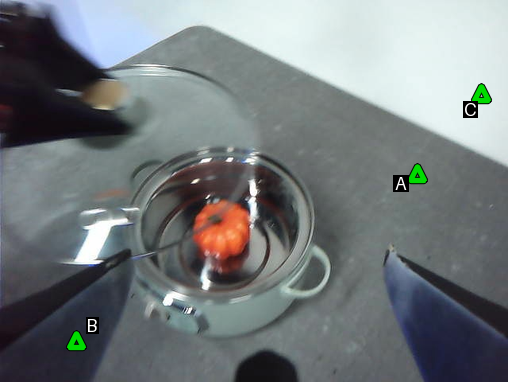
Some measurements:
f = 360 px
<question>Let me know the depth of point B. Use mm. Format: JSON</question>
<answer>{"answer_mm": 94}</answer>
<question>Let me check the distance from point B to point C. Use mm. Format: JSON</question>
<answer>{"answer_mm": 739}</answer>
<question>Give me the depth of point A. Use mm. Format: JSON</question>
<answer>{"answer_mm": 679}</answer>
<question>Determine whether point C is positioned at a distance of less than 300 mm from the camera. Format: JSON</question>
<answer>{"answer": false}</answer>
